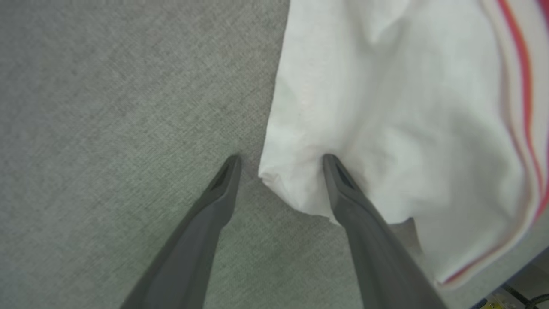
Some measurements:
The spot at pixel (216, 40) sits 8.0 cm from the camera.
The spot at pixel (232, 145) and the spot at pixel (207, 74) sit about 3.0 cm from each other.
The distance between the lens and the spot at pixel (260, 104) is 8.4 cm.
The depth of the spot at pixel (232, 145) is 8.6 cm.
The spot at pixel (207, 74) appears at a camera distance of 8.2 cm.
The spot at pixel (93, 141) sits 8.4 cm from the camera.
